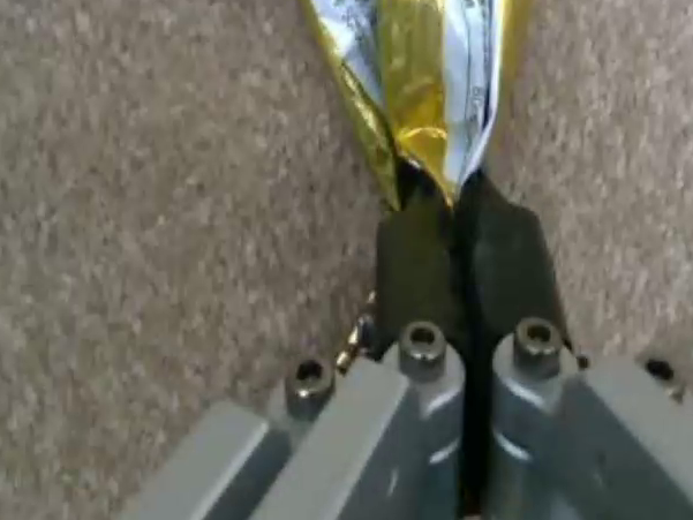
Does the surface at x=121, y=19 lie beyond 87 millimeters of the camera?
yes
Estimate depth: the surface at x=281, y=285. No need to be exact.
120 millimeters
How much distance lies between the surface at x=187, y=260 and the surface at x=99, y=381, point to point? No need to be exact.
24 millimeters
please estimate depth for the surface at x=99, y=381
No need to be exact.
116 millimeters
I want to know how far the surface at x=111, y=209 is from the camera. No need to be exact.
113 millimeters
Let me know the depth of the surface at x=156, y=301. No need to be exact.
116 millimeters
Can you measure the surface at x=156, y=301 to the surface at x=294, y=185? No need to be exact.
32 millimeters
